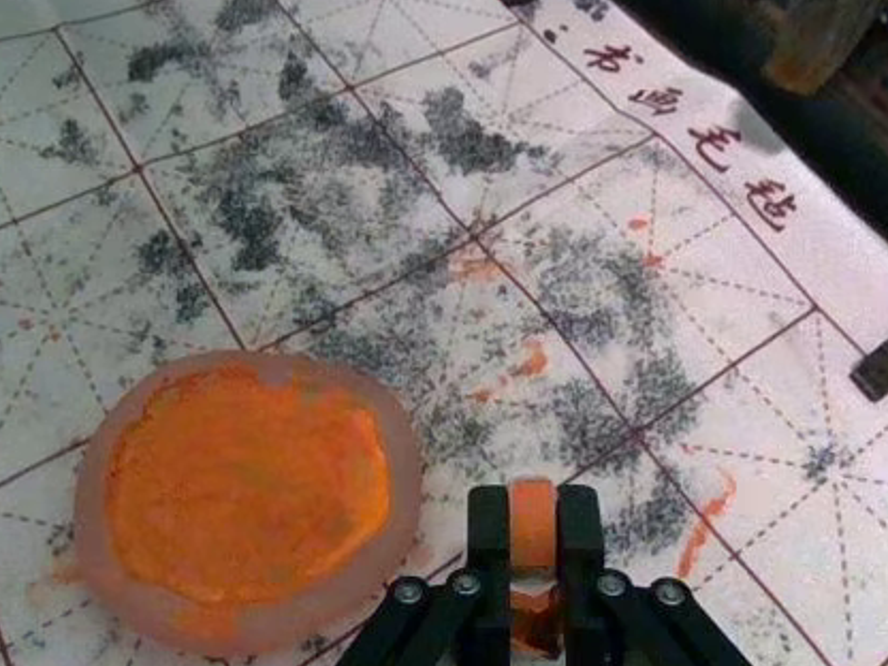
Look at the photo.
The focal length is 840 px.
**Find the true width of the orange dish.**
About 10.1 cm.

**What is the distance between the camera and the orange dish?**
About 24.6 cm.

